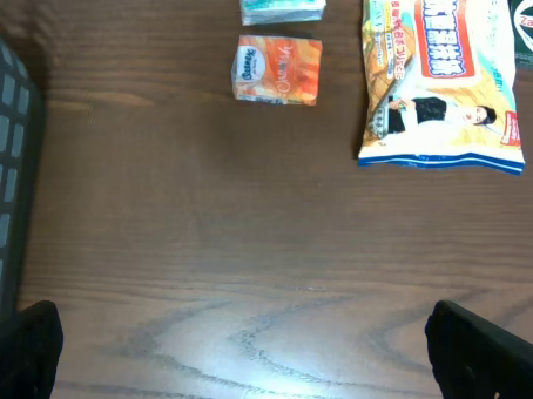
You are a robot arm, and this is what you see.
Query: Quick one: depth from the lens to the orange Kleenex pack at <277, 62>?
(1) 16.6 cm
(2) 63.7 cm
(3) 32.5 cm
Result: 3
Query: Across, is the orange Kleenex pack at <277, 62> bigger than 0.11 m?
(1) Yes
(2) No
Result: 2
